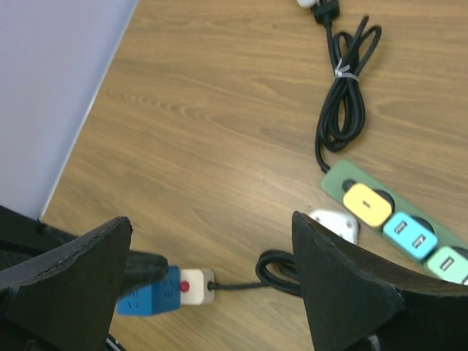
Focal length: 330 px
Question: Find the left/right offset of the black plug near (325, 11) relative to the tips of the gripper. Use inches. Round it.
Answer: 6in right

Question: Right or left: which way to slide the gripper toward the green plastic power strip near (343, 172)?
Answer: Right

Question: Is the separation between the white plug near (343, 224) and the tool tip below 7in?
Answer: Nope

